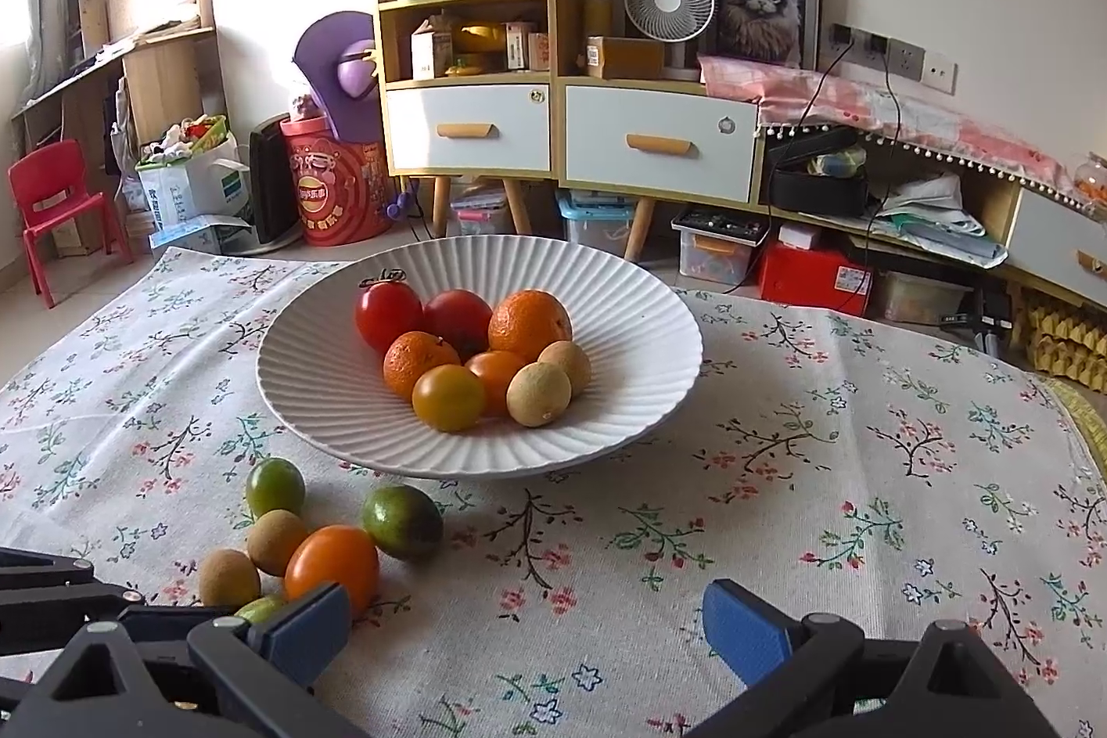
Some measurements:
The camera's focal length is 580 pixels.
If you read the image row by row starting at the top edge, which of the yellow-orange tomato at (x=341, y=554) or the small tan round fruit at (x=537, y=395) comes up first? -> the small tan round fruit
Suppose someone pokes the yellow-orange tomato at (x=341, y=554) so it slides left in the picture; does it go away from the centre or toward the centre of the frame? -> away from the centre
Suppose a toy car drives from the yellow-orange tomato at (x=341, y=554) straight to the photo's right side. Does it have to cross the middle of the photo? -> yes
If rows were numbered upward starting from the bottom edge, which of the small tan round fruit at (x=537, y=395) or the yellow-orange tomato at (x=341, y=554) would be in a higher-numbered row? -> the small tan round fruit
To centre the plate at (x=319, y=377), which direction would be counterproductive to pan, right or left? -> right
